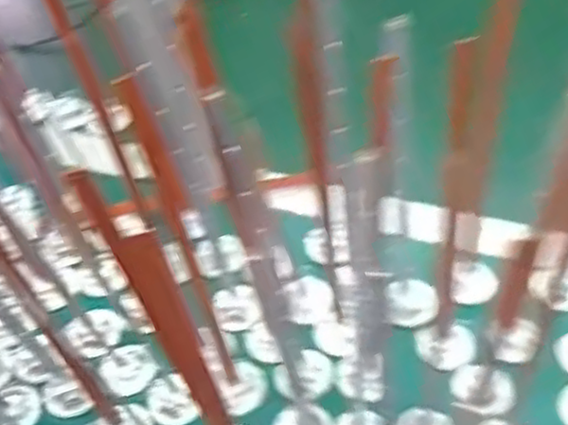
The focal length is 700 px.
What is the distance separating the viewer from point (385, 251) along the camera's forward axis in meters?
0.56

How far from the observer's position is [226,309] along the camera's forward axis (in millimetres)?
552

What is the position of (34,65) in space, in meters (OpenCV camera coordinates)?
(-0.256, -0.154, 0.788)

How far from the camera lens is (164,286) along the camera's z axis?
0.44 m

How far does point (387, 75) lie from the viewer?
0.29m

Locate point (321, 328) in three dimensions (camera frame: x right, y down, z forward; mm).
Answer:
(30, 89, 537)

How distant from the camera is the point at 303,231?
2.032ft

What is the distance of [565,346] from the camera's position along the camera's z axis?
498 mm

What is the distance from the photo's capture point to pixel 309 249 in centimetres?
58.2

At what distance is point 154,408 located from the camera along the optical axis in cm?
51.3

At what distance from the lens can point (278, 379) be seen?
519 mm
